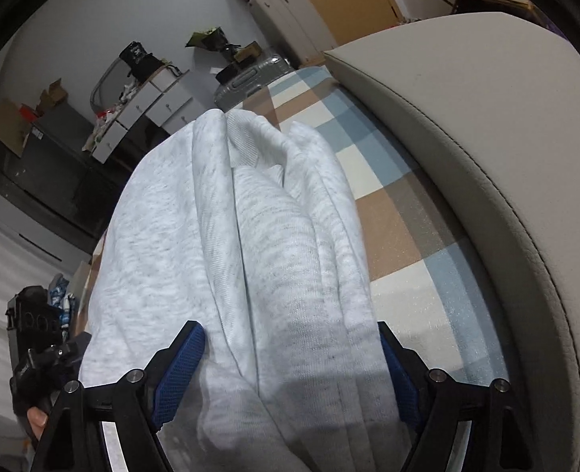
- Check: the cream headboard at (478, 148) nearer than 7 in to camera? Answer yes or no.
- yes
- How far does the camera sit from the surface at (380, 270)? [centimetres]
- 14.2 cm
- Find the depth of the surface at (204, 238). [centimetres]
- 13.0 cm
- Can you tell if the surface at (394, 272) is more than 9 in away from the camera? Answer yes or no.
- no
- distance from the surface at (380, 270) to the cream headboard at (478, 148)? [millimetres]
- 91 mm
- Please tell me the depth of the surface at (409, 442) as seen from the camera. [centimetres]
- 6.9 cm
